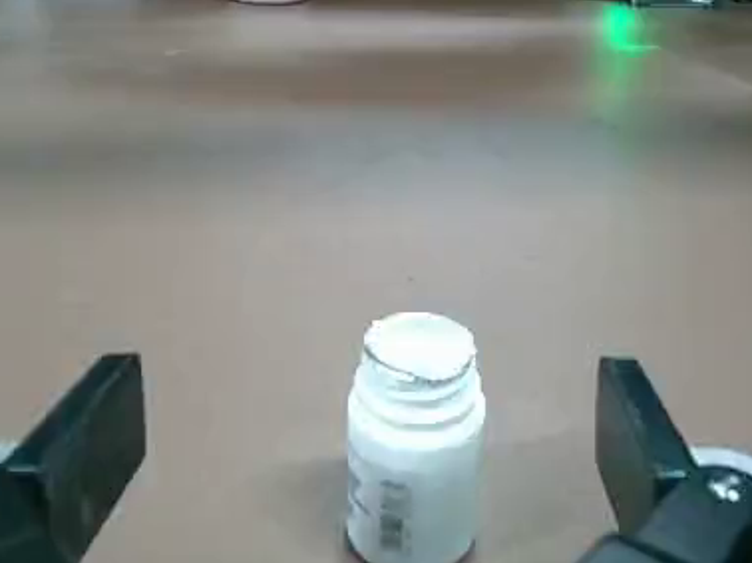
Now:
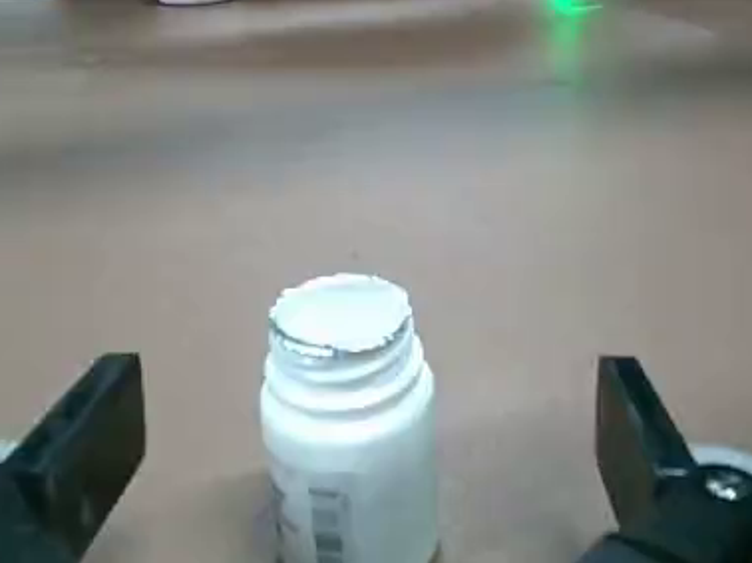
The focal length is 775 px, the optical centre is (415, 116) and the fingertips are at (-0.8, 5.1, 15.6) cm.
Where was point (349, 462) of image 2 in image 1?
[414, 464]
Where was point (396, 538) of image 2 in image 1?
[445, 527]
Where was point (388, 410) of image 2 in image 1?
[449, 428]
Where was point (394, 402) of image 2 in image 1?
[455, 422]
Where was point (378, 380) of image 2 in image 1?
[444, 403]
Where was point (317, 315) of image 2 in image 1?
[402, 345]
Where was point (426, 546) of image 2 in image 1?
[467, 536]
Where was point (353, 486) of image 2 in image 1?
[415, 482]
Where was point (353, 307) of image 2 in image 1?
[431, 343]
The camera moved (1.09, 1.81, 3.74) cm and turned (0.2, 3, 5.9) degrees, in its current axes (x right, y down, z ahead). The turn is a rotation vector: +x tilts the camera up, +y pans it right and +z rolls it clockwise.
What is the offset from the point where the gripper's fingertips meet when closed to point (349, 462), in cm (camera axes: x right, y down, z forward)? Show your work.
In image 1: (414, 464)
Lens distortion: small
With the camera's turn undone = (414, 464) rotated by (-0.2, -3, -5.9) degrees = (409, 468)
Disparity in x = 409 - 349 = 60 px
Pixels from centre = 409 - 415 = -6 px
Depth = (focal length * move right - pixels from centre * move ahead) / disparity = (775 * 1.09 - (-6) * 3.74) / 60 = (844.75 - (-22.44)) / 60 = 867.19 / 60 = 14.5 cm
Right of the camera = (x - centre x) * depth / focal length = (349 - 415) * 14.5 / 775 = -1.2 cm
Down from the camera = (y - centre y) * depth / focal length = (462 - 116) * 14.5 / 775 = 6.5 cm
Offset = (right, down, depth) - fingertips = (-1.2, 6.5, 14.5) - (-0.8, 5.1, 15.6) = (-0.4, 1.4, -1.1) cm
Between the fingers? maybe
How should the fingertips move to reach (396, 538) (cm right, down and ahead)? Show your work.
In image 1: (445, 527)
Lens distortion: small
With the camera's turn undone = (445, 527) rotated by (-0.2, -3, -5.9) degrees = (447, 526)
Disparity in x = 447 - 396 = 51 px
Pixels from centre = 447 - 415 = 32 px
Depth = (focal length * move right - pixels from centre * move ahead) / disparity = (775 * 1.09 - 32 * 3.74) / 51 = (844.75 - 119.68) / 51 = 725.07 / 51 = 14.2 cm
Right of the camera = (x - centre x) * depth / focal length = (396 - 415) * 14.2 / 775 = -0.3 cm
Down from the camera = (y - centre y) * depth / focal length = (538 - 116) * 14.2 / 775 = 7.7 cm
Offset = (right, down, depth) - fingertips = (-0.3, 7.7, 14.2) - (-0.8, 5.1, 15.6) = (0.5, 2.6, -1.4) cm
Between the fingers? no
